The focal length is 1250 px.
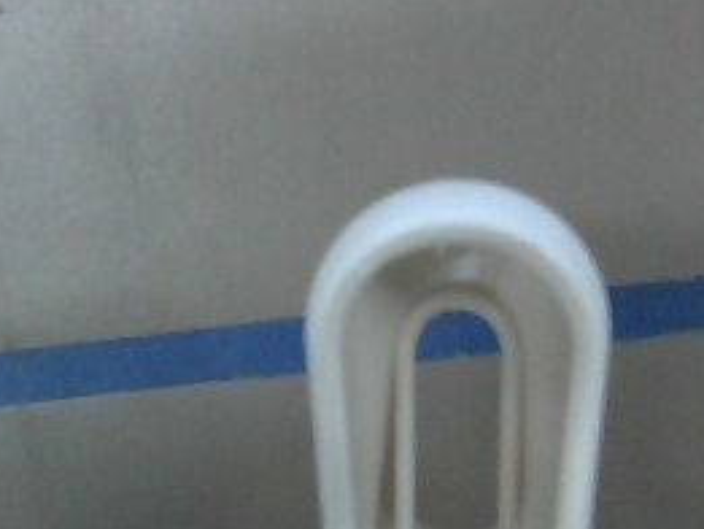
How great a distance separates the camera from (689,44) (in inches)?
8.09

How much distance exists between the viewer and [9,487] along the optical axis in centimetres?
22.3

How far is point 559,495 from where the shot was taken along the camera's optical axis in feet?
0.470

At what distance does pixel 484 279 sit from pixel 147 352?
87 mm

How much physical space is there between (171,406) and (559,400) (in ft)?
0.304

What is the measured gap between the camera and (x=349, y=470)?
0.143 metres

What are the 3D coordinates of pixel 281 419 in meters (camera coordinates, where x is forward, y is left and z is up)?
(0.217, 0.012, -0.027)

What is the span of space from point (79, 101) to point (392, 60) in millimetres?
54

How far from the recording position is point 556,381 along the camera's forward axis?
0.483 ft

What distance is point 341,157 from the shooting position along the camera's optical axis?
8.38 inches

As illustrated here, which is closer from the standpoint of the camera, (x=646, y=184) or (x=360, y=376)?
(x=360, y=376)

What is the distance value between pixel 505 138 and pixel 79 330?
81mm

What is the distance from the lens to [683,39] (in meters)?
0.206

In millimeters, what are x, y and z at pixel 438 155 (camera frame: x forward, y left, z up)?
(211, -14, 18)

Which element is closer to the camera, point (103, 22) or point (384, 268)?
point (384, 268)

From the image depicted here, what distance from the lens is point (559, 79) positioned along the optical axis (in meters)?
0.208

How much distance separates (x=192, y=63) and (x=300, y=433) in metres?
0.066

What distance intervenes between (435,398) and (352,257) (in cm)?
7.9

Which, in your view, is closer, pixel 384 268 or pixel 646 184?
pixel 384 268

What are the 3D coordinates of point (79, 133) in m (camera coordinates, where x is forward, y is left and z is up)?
(0.217, 0.047, 0.022)

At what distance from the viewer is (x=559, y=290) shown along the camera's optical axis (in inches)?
5.58
